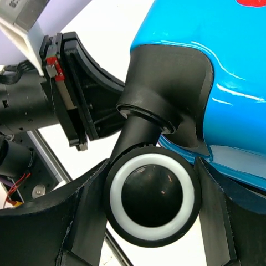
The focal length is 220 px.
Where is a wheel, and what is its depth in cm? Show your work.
Location: (150, 194)
Edge pixels: (152, 147), (152, 246)
Apparent span = 246 - 147 = 99 px
True span: about 5.1 cm
Distance from the camera = focal length * true span / apparent span = 220 * 5.1 / 99 = 11.3 cm
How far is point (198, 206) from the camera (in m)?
0.115
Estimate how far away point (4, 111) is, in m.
0.189
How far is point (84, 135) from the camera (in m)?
0.228
